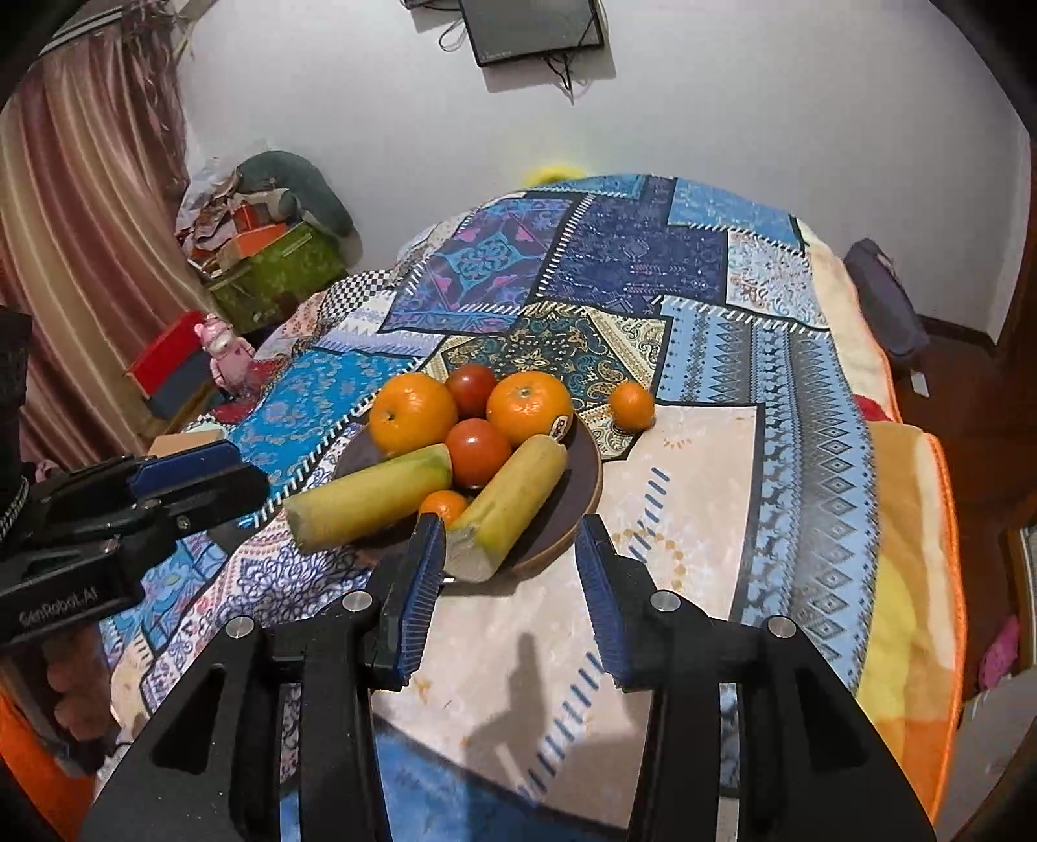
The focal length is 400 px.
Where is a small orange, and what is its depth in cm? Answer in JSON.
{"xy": [527, 405], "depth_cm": 27.7}
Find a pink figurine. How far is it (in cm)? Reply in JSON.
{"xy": [232, 352], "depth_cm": 84.1}
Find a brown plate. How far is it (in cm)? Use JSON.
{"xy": [545, 539], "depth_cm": 22.7}
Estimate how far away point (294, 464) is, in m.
0.33
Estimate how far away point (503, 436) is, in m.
0.27
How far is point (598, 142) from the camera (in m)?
1.02
